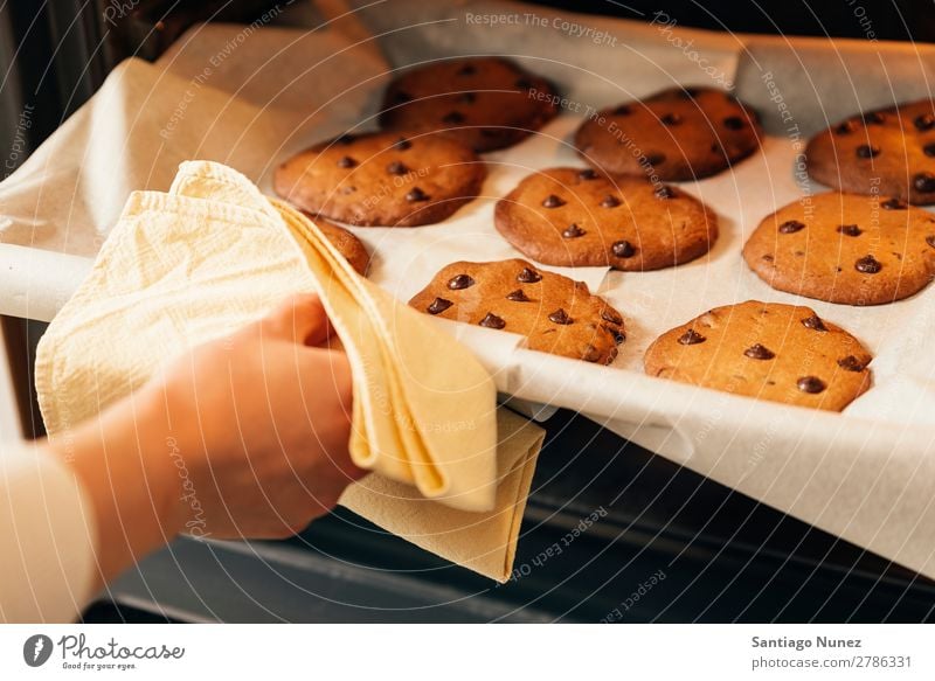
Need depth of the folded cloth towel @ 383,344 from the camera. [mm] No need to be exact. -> Close to 528 mm.
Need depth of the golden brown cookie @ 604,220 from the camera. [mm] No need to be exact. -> Close to 705 mm.
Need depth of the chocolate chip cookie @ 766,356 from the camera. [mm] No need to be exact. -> Close to 611 mm.
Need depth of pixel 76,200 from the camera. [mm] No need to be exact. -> Close to 687 mm.
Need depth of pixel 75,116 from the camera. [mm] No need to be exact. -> Close to 710 mm.
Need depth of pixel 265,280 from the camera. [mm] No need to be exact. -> Close to 582 mm.
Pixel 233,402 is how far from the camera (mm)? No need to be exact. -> The camera is 548 mm from pixel 233,402.
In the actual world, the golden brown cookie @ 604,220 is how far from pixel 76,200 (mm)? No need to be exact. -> Approximately 238 mm.
